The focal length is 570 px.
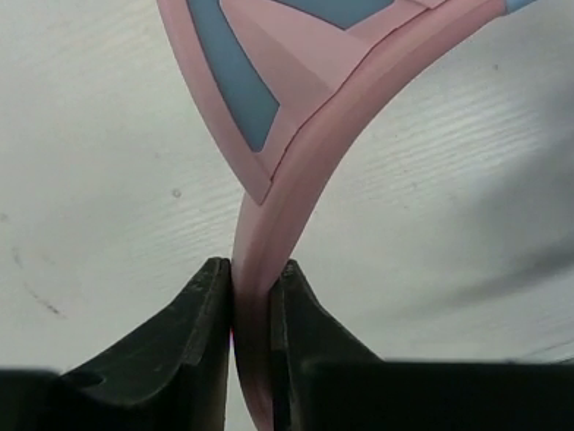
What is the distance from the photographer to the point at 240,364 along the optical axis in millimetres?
133

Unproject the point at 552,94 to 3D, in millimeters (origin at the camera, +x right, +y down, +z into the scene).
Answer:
(121, -55, 261)

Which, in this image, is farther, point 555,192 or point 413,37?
point 555,192

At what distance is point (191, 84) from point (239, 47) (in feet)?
0.038

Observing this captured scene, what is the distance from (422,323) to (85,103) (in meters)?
0.202

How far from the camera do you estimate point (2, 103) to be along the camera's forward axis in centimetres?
27.7

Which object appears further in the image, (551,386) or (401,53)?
(401,53)

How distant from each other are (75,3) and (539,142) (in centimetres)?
22.6

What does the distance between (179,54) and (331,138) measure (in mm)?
33

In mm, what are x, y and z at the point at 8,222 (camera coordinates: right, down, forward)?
(-146, 3, 295)

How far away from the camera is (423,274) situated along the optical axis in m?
0.290

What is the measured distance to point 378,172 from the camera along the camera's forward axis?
0.906ft

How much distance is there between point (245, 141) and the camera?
113 millimetres

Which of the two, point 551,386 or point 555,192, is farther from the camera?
point 555,192

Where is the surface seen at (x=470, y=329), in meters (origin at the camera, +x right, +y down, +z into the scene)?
(0.095, 0.058, 0.297)

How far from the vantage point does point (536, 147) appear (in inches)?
10.55

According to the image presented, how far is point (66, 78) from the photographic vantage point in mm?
272

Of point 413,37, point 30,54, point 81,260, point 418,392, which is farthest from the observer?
point 81,260

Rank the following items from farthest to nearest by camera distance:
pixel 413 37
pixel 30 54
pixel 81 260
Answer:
pixel 81 260 > pixel 30 54 > pixel 413 37

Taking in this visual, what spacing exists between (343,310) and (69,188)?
0.504ft

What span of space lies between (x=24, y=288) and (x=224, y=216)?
0.392 ft

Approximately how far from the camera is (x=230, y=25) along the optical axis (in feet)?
0.339

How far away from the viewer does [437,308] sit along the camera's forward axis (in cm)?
29.5
